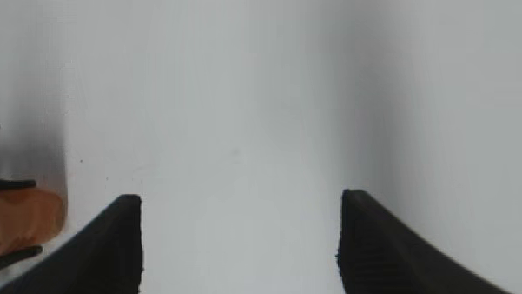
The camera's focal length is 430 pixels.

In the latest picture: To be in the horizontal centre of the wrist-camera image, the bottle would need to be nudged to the right.
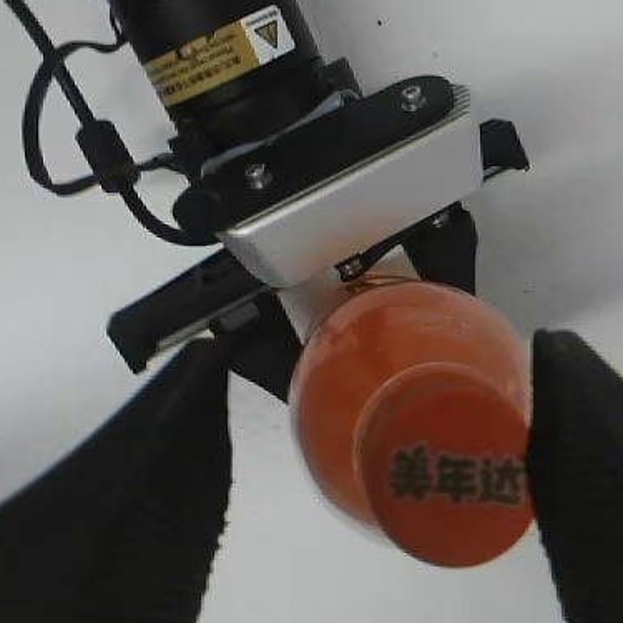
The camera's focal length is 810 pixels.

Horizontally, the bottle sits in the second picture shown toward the right.
